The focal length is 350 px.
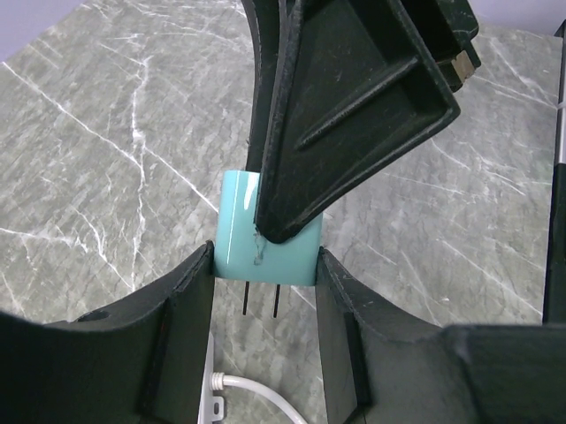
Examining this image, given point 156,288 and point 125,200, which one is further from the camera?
point 125,200

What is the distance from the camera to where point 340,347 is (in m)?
0.084

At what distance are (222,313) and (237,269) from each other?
173 millimetres

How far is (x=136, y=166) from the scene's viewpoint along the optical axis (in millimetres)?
374

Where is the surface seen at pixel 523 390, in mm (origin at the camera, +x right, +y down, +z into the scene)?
(21, 15, 29)

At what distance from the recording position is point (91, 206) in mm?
349

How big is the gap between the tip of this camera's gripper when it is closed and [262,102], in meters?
0.067

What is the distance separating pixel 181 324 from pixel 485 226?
314 millimetres

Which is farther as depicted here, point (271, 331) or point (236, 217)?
point (271, 331)

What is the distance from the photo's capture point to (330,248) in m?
0.314

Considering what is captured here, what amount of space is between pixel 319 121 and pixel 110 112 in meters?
0.385

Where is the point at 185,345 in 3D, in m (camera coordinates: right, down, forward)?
(-0.026, 0.035, 0.092)

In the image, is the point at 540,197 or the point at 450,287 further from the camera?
the point at 540,197

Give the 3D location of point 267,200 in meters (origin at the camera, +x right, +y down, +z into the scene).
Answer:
(-0.005, -0.005, 0.123)

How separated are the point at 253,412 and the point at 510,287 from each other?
0.232m

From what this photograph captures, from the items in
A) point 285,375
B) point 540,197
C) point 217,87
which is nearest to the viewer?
point 285,375

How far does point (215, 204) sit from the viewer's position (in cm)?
34.4

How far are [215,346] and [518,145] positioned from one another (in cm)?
36.8

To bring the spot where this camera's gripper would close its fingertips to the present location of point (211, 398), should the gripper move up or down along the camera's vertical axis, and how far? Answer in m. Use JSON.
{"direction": "down", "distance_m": 0.113}

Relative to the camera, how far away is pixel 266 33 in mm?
147

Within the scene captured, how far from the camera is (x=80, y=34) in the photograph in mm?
512

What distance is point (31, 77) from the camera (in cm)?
46.4

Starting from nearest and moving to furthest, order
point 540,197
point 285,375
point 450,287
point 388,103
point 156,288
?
1. point 156,288
2. point 388,103
3. point 285,375
4. point 450,287
5. point 540,197

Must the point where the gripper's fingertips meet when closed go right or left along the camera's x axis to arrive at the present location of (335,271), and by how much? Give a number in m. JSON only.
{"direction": "right", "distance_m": 0.024}

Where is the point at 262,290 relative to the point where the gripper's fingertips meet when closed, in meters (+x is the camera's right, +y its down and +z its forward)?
(-0.011, 0.047, 0.147)

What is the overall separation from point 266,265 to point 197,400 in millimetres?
50

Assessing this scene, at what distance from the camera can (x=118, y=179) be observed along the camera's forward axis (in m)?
0.365
